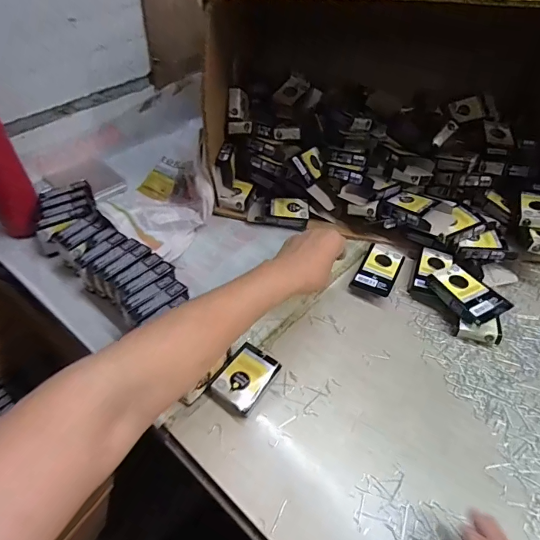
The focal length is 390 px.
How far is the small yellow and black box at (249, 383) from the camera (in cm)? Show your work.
Endpoints: (263, 351), (225, 403)
Real size ≈ 7.4 cm
Size in pixels = √((263 - 225)² + (403 - 351)²) = 64 px
Distance = focal length × real size / size in pixels = 390 × 7.4 / 64 = 45.1 cm
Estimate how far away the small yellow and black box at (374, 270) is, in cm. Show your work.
Endpoints: (390, 245), (367, 292)
Real size ≈ 7.7 cm
Size in pixels = √((390 - 367)² + (292 - 245)²) = 52 px
Distance = focal length × real size / size in pixels = 390 × 7.7 / 52 = 57.8 cm
